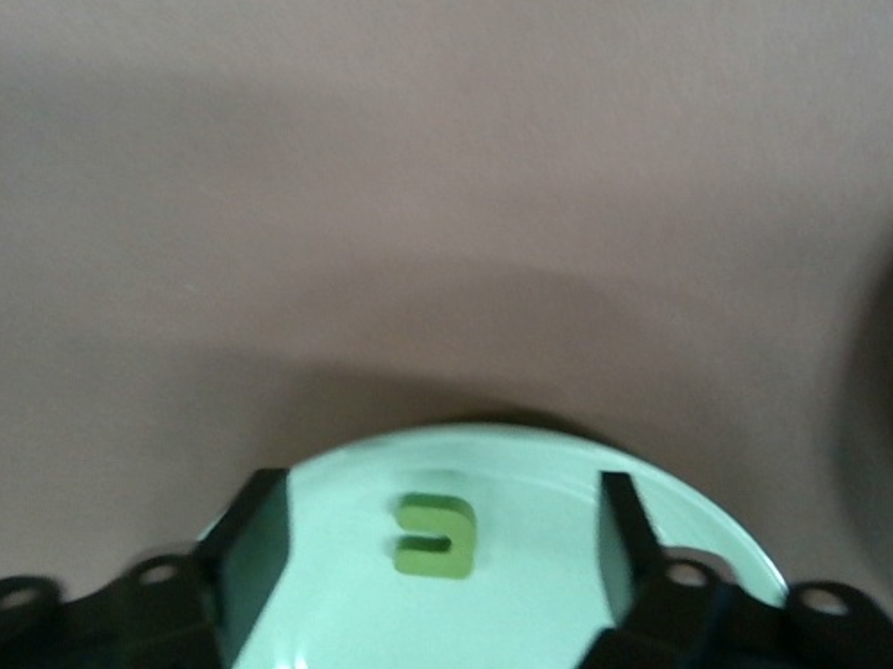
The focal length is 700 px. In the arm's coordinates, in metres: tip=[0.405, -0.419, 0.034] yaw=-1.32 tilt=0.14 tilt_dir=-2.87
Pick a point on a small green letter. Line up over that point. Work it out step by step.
Small green letter: pixel (437, 532)
Spot straight below the gripper: (448, 458)
Gap right in the picture ≈ -0.004 m
Gap up in the picture ≈ -0.026 m
Picture right, in the arm's axes = (cos(yaw), sin(yaw)) = (cos(-1.32), sin(-1.32)) = (0.248, -0.969)
Picture up, in the arm's axes = (-sin(yaw), cos(yaw)) = (0.969, 0.248)
Move = gap right · picture right + gap up · picture up = -0.004 · (0.248, -0.969) + (-0.026) · (0.969, 0.248) = (-0.026, -0.003) m
Target = tip + move = (0.405, -0.419) + (-0.026, -0.003) = (0.379, -0.422) m
Distance to move = √((-0.026)² + (-0.003)²) = 0.026 m
Lined up already (within 0.02 m)? 0.026 ≥ 0.02, so no
